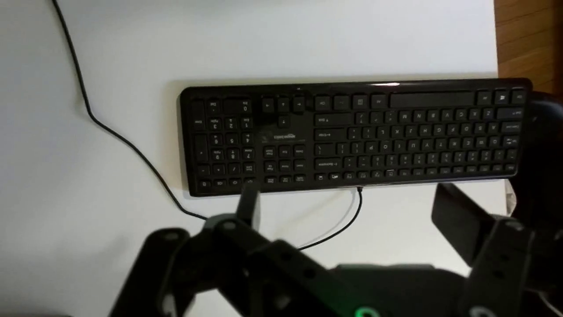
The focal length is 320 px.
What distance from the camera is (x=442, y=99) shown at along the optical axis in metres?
0.41

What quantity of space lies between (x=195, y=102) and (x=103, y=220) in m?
0.21

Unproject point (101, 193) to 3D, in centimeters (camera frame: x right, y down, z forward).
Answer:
(-23.8, 4.3, 42.2)

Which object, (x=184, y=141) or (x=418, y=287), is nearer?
(x=418, y=287)

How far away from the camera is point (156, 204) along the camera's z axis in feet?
1.43

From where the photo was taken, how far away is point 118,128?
0.40m

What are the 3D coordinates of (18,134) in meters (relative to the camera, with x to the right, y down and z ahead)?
(-0.319, -0.030, 0.389)

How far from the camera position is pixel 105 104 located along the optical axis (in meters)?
0.39

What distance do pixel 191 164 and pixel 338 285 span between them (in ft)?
1.15

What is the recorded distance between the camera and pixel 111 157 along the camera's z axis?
0.41 metres

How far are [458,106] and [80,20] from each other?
0.46 metres

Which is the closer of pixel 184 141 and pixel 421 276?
pixel 421 276

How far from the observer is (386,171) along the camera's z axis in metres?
0.43

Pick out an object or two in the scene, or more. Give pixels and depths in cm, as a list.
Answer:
- keys (438, 130): 42.5 cm

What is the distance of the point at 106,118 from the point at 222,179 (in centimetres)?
15.8

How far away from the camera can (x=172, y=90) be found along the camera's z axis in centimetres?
39.0

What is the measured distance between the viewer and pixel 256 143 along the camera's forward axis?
40.3 centimetres
